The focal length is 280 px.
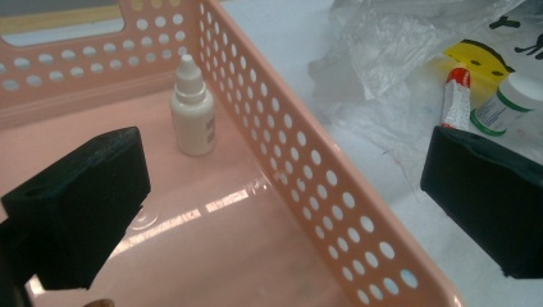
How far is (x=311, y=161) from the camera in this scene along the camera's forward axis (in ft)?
0.54

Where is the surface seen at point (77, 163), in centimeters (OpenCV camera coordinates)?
(-4.4, 0.2, 6.2)

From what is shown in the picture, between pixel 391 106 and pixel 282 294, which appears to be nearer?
pixel 282 294

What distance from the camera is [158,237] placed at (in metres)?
0.19

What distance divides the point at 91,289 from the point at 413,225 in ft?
0.76

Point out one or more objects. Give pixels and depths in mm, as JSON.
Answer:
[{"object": "white dropper bottle", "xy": [194, 108], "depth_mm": 188}, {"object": "white-lidded jar", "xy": [506, 104], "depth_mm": 269}, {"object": "red-capped tube", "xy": [456, 96], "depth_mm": 302}]

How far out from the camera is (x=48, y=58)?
0.21 metres

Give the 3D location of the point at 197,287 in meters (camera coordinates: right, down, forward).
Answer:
(-0.047, 0.084, 0.174)

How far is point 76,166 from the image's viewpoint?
0.06 meters

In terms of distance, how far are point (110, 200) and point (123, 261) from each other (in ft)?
0.44

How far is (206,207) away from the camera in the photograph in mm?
204

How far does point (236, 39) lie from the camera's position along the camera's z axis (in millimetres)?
196

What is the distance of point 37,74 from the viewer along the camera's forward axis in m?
0.22

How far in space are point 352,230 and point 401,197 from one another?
10.8cm

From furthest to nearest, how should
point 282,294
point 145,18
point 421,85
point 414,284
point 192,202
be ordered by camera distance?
point 421,85 → point 145,18 → point 192,202 → point 282,294 → point 414,284

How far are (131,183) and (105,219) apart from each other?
1.2cm

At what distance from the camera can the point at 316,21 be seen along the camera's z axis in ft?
1.21

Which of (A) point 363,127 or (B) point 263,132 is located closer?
(B) point 263,132
